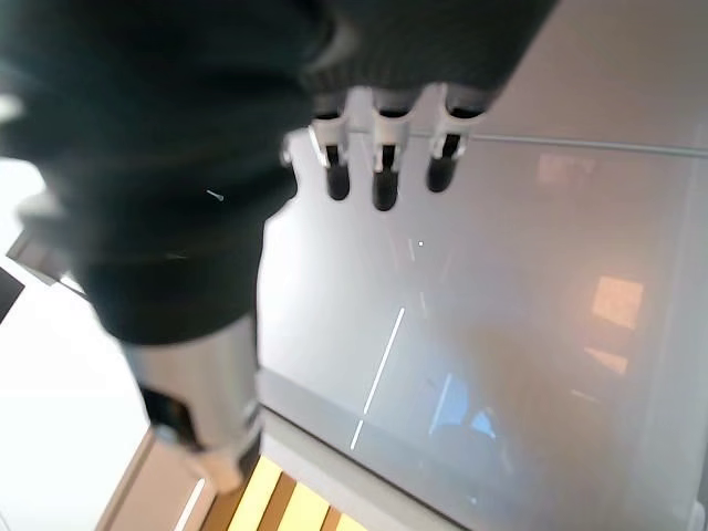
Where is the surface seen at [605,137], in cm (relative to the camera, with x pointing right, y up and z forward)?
(33.9, 18.3, 44.3)

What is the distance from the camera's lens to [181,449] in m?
0.087

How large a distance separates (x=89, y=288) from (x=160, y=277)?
0.045 ft

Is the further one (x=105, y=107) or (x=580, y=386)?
(x=580, y=386)

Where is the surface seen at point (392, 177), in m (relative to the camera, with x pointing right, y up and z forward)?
(0.026, 0.050, 0.168)

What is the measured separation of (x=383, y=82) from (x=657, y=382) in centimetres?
42.7

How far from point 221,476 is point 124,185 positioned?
81mm

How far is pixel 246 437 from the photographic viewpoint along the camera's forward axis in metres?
0.093

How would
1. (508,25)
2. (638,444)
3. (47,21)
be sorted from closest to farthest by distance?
(47,21) < (508,25) < (638,444)

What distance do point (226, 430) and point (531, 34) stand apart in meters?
0.106

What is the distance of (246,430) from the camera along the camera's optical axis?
0.092 metres

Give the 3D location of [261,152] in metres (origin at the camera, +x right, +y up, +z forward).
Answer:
(-0.012, 0.021, 0.055)

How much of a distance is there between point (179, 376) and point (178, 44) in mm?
60

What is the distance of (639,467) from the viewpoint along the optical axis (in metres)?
0.321

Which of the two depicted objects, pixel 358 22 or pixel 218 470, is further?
pixel 218 470

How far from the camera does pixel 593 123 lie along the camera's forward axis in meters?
0.454

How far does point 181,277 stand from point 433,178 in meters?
0.148

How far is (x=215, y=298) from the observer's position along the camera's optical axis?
2.60 inches

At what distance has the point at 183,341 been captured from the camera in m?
0.069

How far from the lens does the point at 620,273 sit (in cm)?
39.3

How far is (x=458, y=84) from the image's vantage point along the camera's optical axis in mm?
70

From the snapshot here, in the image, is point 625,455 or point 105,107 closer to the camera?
point 105,107

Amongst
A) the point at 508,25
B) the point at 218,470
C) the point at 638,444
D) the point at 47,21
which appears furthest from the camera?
the point at 638,444
